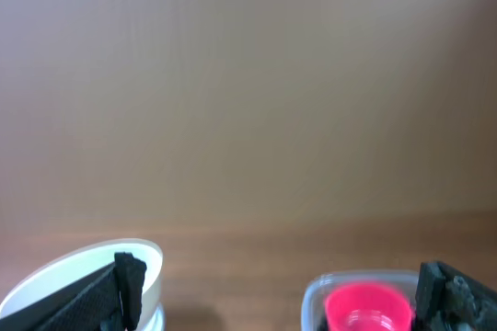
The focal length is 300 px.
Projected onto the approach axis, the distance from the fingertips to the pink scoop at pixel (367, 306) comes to 0.18 m.
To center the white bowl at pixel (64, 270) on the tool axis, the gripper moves 0.29 m left and 0.22 m down.
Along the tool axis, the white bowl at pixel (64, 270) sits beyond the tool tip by 0.23 m.
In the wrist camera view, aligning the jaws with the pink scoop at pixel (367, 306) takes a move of 0.10 m right and 0.23 m down.
